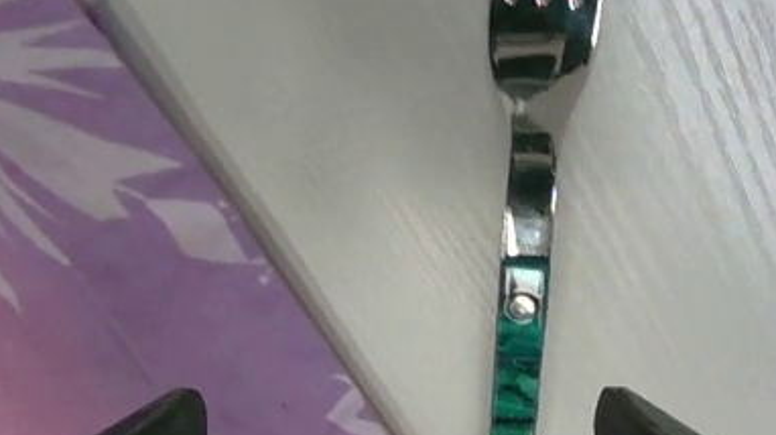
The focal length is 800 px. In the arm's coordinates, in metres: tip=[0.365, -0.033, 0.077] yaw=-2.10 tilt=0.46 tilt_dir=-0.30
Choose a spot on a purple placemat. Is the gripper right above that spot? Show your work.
Purple placemat: pixel (33, 255)
Where the gripper would land: (428, 277)
Error right in the image ≈ -0.102 m
Error up in the image ≈ 0.003 m
Image right, in the arm's axes = (cos(yaw), sin(yaw)) = (cos(-2.10), sin(-2.10)) = (-0.505, -0.863)
Image up, in the arm's axes = (-sin(yaw), cos(yaw)) = (0.863, -0.505)
Move = error right × image right + error up × image up = -0.102 × (-0.505, -0.863) + 0.003 × (0.863, -0.505) = (0.054, 0.087) m
New position = tip + move = (0.365, -0.033) + (0.054, 0.087) = (0.419, 0.054) m
Distance to move = √(0.054² + 0.087²) = 0.102 m
Lined up (within 0.02 m)? 0.102 ≥ 0.02, so no
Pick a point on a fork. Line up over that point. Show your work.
Fork: pixel (547, 7)
Where the gripper would land: (428, 277)
Error right in the image ≈ 0.025 m
Error up in the image ≈ 0.066 m
Image right, in the arm's axes = (cos(yaw), sin(yaw)) = (cos(-2.10), sin(-2.10)) = (-0.505, -0.863)
Image up, in the arm's axes = (-sin(yaw), cos(yaw)) = (0.863, -0.505)
Move = error right × image right + error up × image up = 0.025 × (-0.505, -0.863) + 0.066 × (0.863, -0.505) = (0.044, -0.055) m
New position = tip + move = (0.365, -0.033) + (0.044, -0.055) = (0.409, -0.088) m
Distance to move = √(0.044² + (-0.055)²) = 0.070 m
Lined up before the move (within 0.02 m)? 0.070 ≥ 0.02, so no
